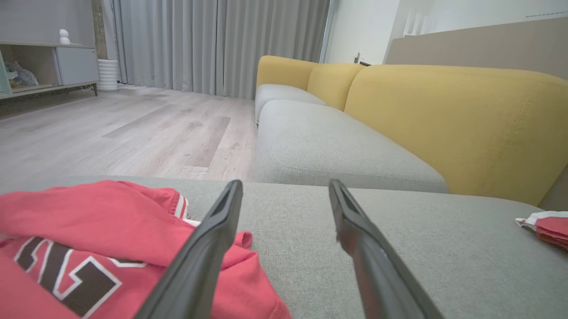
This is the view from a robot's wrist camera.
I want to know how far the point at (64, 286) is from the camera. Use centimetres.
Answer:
About 12.5 cm
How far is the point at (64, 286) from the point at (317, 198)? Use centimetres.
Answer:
About 29.4 cm
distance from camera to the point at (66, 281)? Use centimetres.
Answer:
About 12.7 cm
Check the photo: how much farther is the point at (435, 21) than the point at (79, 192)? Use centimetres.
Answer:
About 134.1 cm
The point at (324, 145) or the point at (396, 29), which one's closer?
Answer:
The point at (324, 145)
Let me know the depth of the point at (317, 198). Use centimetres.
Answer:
About 35.0 cm
